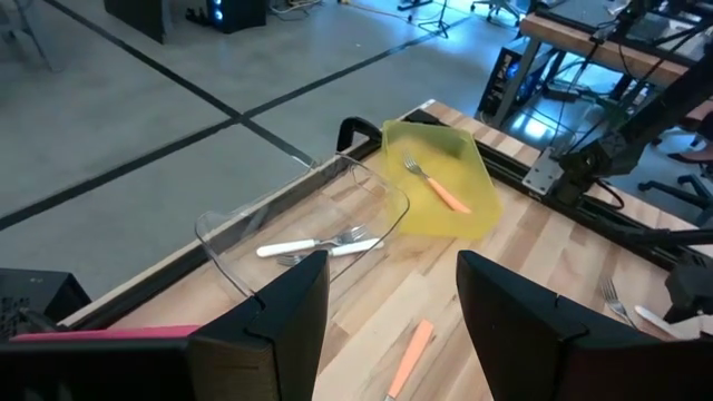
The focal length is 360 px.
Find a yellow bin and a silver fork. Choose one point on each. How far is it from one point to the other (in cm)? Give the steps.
Yellow bin: pixel (441, 148), depth ≈ 79.0 cm
Silver fork: pixel (348, 237), depth ≈ 57.7 cm
Gap in the image plane ≈ 26.4 cm
Depth gap = 79.0 − 57.7 = 21.3 cm
Total distance = √(gap in the image plane² + depth gap²) = √(26.4² + 21.3²) = 33.9 cm
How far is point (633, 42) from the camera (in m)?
1.63
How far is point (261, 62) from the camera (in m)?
2.83
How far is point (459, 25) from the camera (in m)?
4.17
